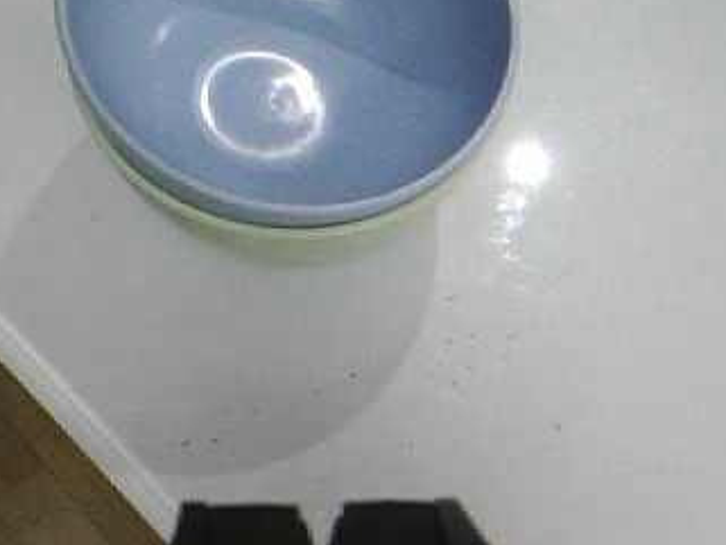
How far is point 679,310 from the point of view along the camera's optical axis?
374mm

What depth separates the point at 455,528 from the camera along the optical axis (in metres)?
0.107

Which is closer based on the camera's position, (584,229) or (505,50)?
(505,50)

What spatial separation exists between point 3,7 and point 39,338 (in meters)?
0.132

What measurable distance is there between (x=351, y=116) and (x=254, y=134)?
0.109 feet

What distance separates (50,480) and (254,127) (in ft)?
2.671

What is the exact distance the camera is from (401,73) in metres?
0.374

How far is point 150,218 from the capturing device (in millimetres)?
371

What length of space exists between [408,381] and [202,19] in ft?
0.451

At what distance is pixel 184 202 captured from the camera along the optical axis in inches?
12.50

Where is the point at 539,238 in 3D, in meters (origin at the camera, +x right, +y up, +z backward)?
(0.060, 0.011, -0.381)

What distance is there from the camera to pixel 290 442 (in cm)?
34.2

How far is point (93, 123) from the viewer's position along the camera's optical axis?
31.7 cm

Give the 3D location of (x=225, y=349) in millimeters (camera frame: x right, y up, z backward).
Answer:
(-44, -25, -353)

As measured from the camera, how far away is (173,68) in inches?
14.26

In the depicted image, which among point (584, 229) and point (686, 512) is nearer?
point (686, 512)

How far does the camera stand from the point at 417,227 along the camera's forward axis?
0.379 m

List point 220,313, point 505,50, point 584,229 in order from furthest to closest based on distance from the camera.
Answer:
point 584,229, point 220,313, point 505,50

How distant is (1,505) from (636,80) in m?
0.859

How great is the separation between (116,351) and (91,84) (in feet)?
0.284

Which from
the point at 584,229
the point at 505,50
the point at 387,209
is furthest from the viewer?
the point at 584,229

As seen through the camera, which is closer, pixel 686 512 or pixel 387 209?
pixel 387 209

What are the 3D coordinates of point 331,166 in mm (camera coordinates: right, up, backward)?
(-10, 35, -365)
